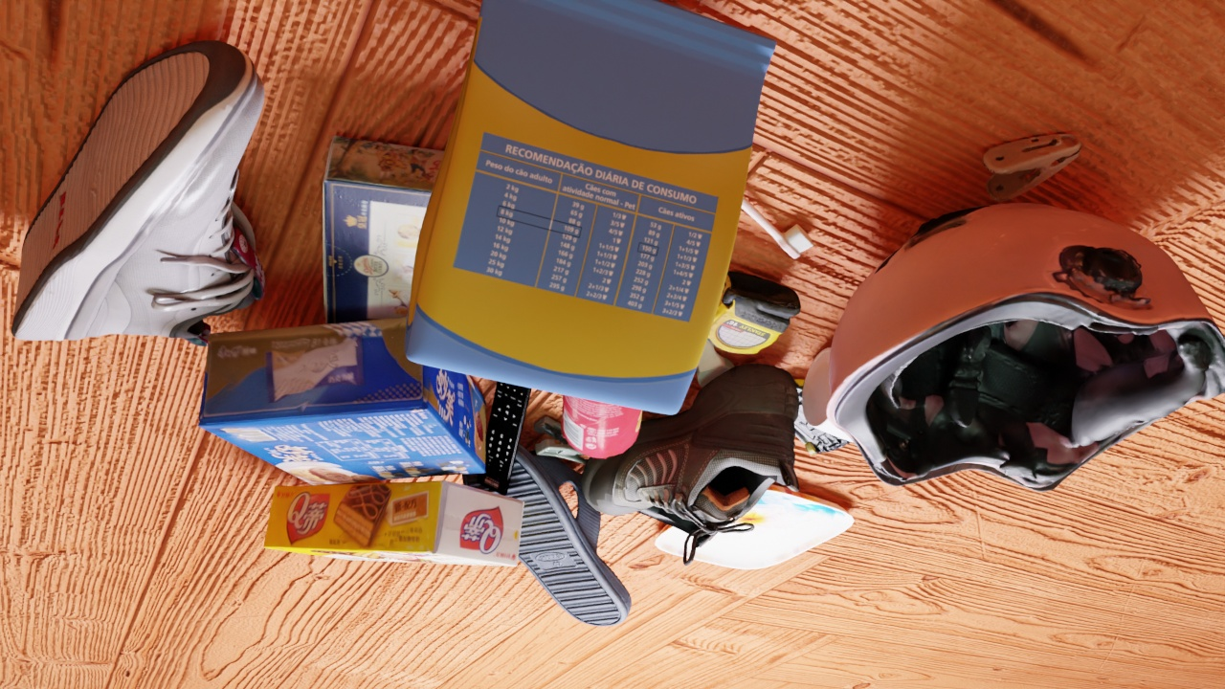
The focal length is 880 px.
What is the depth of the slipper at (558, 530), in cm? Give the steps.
Edges: (523, 447), (588, 624)
True size parallel to the image plane ≈ 18.9 cm
Size in the image = √((588 − 523)² + (624 − 447)²) = 189 px
Depth = focal length × true size ÷ size in the image = 880 × 18.9 ÷ 189 = 88.0 cm
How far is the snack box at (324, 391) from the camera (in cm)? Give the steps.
Edges: (198, 418), (483, 398)
True size parallel to the image plane ≈ 21.8 cm
Size in the image = √((483 − 198)² + (418 − 398)²) = 286 px
Depth = focal length × true size ÷ size in the image = 880 × 21.8 ÷ 286 = 67.1 cm
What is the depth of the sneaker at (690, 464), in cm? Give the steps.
Edges: (594, 508), (796, 383)
True size parallel to the image plane ≈ 20.5 cm
Size in the image = √((796 − 594)² + (508 − 383)²) = 238 px
Depth = focal length × true size ÷ size in the image = 880 × 20.5 ÷ 238 = 75.8 cm
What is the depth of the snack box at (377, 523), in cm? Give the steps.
Edges: (269, 515), (521, 527)
True size parallel to the image plane ≈ 23.4 cm
Size in the image = √((521 − 269)² + (527 − 515)²) = 252 px
Depth = focal length × true size ÷ size in the image = 880 × 23.4 ÷ 252 = 81.7 cm
